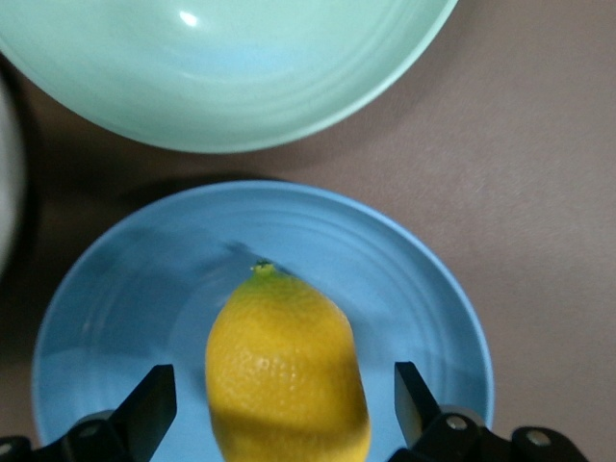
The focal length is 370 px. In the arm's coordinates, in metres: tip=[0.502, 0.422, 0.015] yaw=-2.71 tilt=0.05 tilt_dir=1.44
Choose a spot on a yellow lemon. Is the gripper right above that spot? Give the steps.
Yellow lemon: pixel (287, 371)
Where the gripper would land: (285, 368)
Error right in the image ≈ 0.004 m
Error up in the image ≈ 0.021 m
Image right, in the arm's axes = (cos(yaw), sin(yaw)) = (cos(-2.71), sin(-2.71)) = (-0.908, -0.418)
Image up, in the arm's axes = (-sin(yaw), cos(yaw)) = (0.418, -0.908)
Move = error right × image right + error up × image up = 0.004 × (-0.908, -0.418) + 0.021 × (0.418, -0.908) = (0.005, -0.021) m
Goal = tip + move = (0.502, 0.422) + (0.005, -0.021) = (0.507, 0.401) m
Distance to move = √(0.005² + (-0.021)²) = 0.022 m
Lined up (within 0.02 m)? 0.022 ≥ 0.02, so no
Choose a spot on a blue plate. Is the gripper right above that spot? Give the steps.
Blue plate: pixel (125, 307)
Where the gripper would land: (285, 368)
Error right in the image ≈ -0.069 m
Error up in the image ≈ 0.030 m
Image right, in the arm's axes = (cos(yaw), sin(yaw)) = (cos(-2.71), sin(-2.71)) = (-0.908, -0.418)
Image up, in the arm's axes = (-sin(yaw), cos(yaw)) = (0.418, -0.908)
Move = error right × image right + error up × image up = -0.069 × (-0.908, -0.418) + 0.030 × (0.418, -0.908) = (0.075, 0.002) m
Goal = tip + move = (0.502, 0.422) + (0.075, 0.002) = (0.577, 0.424) m
Distance to move = √(0.075² + 0.002²) = 0.075 m
Lined up (within 0.02 m)? 0.075 ≥ 0.02, so no
